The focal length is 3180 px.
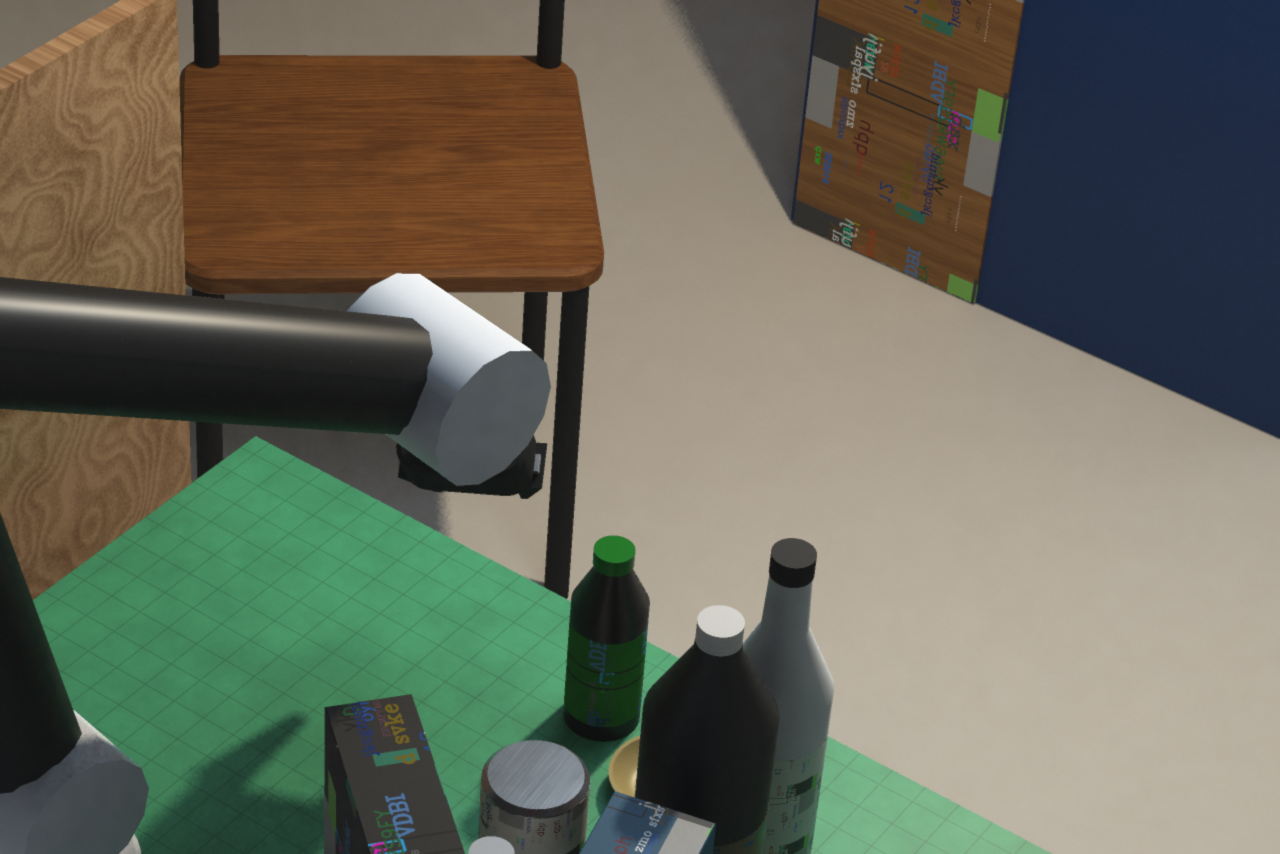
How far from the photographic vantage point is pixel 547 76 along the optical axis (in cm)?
354.2

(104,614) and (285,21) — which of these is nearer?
(104,614)

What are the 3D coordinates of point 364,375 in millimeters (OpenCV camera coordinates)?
(-174, -33, 2008)

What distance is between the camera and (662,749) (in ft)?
6.603

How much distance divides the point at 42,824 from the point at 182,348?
0.354 m

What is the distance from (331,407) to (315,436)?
1757mm

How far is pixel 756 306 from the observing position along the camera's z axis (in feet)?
13.152

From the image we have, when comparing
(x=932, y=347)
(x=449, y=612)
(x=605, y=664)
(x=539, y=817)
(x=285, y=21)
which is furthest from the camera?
(x=285, y=21)

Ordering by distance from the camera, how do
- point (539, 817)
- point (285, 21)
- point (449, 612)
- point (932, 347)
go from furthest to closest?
point (285, 21), point (932, 347), point (449, 612), point (539, 817)

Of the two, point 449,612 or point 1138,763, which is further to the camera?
point 1138,763

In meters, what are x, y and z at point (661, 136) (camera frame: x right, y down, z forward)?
(0.029, -0.393, 4.299)

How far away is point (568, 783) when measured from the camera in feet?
7.051

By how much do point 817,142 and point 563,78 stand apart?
60.5 centimetres

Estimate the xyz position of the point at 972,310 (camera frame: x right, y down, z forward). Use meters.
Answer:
(0.422, -0.148, 4.032)

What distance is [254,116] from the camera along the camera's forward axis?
135.48 inches

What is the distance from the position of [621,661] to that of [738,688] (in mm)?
305

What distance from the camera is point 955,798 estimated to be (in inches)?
131.73

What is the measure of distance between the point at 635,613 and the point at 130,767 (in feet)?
1.279

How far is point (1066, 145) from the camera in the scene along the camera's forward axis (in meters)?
3.834

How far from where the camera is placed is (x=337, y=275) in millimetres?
3231

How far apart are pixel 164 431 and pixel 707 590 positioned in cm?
107.4

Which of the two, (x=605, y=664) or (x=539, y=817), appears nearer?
(x=539, y=817)

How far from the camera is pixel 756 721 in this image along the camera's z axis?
2.008 m
